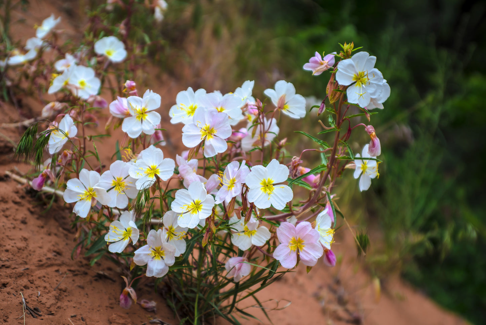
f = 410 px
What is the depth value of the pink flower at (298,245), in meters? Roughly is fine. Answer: ~0.53 m.
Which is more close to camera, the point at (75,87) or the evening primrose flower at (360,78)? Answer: The evening primrose flower at (360,78).
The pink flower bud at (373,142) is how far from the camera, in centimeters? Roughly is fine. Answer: ~53 cm.
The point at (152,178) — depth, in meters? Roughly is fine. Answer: ~0.54 m.
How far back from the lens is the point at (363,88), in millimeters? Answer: ~516 mm.
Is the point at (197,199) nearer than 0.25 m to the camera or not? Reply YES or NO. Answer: NO.
